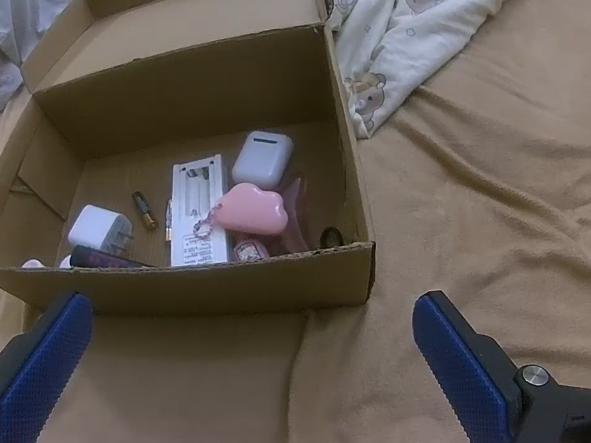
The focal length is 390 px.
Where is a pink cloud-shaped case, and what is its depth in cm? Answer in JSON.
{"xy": [256, 211], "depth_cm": 27.6}
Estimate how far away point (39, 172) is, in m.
0.328
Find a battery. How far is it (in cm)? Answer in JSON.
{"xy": [144, 211], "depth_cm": 33.3}
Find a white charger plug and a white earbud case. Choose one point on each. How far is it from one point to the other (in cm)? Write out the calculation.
White charger plug: pixel (96, 227), depth ≈ 31.1 cm
White earbud case: pixel (262, 158), depth ≈ 31.9 cm
Offset in the image plane ≈ 15.4 cm
Depth offset = 31.9 − 31.1 = 0.8 cm
Total distance = √(offset in the image plane² + depth offset²) = √(15.4² + 0.8²) = 15.4 cm
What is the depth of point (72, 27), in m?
0.401
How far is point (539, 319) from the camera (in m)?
0.195
